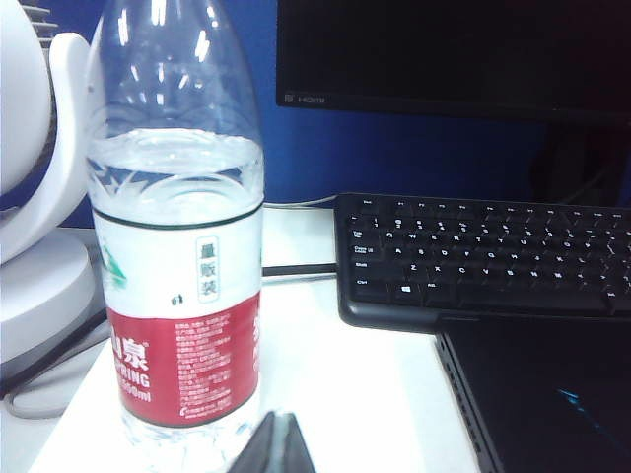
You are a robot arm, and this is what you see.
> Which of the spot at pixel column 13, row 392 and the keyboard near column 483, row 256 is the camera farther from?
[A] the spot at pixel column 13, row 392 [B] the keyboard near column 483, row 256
B
